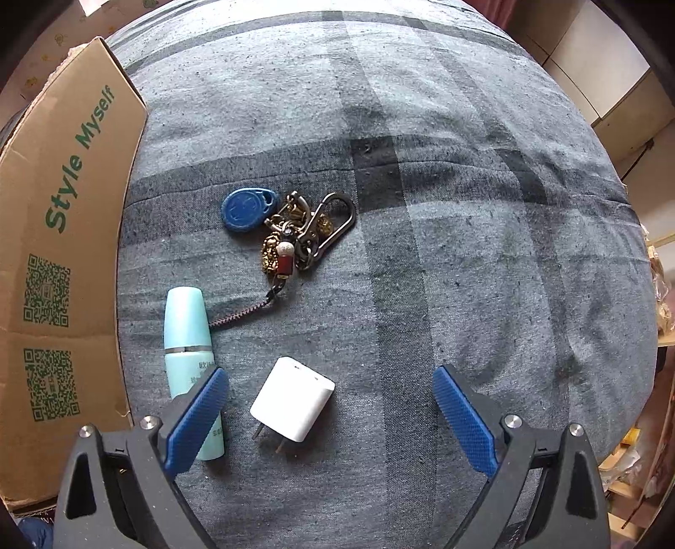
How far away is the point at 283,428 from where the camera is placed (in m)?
0.097

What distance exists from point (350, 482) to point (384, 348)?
0.074 metres

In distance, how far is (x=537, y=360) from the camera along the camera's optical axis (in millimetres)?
116

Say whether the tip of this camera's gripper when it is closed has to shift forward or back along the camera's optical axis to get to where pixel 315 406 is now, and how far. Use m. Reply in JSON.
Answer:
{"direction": "back", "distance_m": 0.029}

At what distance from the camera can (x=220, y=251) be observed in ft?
0.437

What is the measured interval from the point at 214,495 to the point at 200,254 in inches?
5.50

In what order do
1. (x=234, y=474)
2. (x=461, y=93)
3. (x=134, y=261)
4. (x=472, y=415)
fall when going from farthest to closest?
(x=461, y=93) > (x=134, y=261) > (x=234, y=474) > (x=472, y=415)

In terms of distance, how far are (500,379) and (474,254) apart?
7.1 centimetres

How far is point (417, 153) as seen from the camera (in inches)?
5.59

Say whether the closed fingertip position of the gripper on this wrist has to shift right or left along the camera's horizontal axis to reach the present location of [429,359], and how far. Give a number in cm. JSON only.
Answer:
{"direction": "right", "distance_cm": 4.7}

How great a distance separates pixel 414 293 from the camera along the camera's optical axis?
0.416ft

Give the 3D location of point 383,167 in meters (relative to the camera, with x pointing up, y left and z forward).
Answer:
(0.075, -0.030, 0.140)

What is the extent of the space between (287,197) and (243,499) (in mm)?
173

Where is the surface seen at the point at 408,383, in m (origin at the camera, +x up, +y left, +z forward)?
(-0.044, -0.037, 0.119)

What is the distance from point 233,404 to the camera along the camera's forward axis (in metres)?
0.118

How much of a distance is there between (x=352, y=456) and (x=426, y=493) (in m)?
0.052

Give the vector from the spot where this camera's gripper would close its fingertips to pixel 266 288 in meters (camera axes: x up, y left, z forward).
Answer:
(0.039, 0.035, 0.002)

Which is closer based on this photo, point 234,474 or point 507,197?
point 234,474

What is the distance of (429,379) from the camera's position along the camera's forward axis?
0.388 feet

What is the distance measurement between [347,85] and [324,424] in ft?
0.753

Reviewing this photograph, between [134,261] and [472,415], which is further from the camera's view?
[134,261]

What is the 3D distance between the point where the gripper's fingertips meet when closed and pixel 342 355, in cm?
0.9

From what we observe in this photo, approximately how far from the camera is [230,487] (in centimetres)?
10.4

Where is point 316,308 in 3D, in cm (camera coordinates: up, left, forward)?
(-0.8, 0.8, 12.8)

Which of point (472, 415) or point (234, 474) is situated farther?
point (234, 474)

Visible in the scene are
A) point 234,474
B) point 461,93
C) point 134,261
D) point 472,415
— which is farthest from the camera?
point 461,93

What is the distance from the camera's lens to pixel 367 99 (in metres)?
0.151
